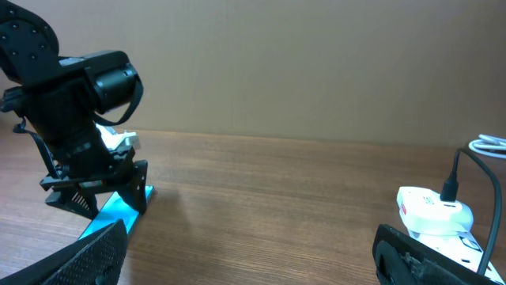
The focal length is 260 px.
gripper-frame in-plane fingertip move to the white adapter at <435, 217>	21.0cm right, 12.8cm down
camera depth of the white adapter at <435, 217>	29.1cm
